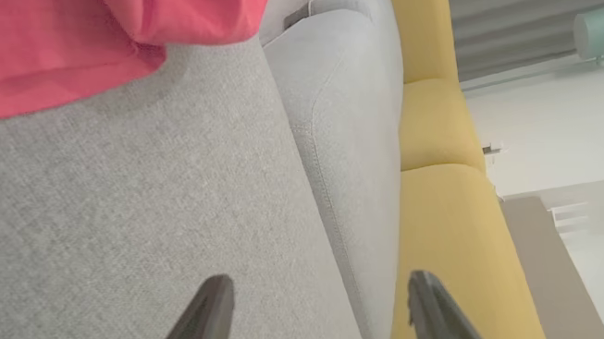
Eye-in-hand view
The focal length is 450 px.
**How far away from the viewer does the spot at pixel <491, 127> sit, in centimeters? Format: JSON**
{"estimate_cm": 269.2}

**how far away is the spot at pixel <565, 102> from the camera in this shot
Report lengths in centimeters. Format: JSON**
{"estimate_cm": 273.8}

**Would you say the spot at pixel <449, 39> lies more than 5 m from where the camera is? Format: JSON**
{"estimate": false}

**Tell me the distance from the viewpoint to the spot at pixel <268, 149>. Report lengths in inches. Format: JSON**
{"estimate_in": 13.6}

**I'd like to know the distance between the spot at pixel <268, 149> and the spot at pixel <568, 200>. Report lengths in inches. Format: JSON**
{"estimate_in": 78.6}

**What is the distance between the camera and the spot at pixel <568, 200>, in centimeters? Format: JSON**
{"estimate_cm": 194.0}

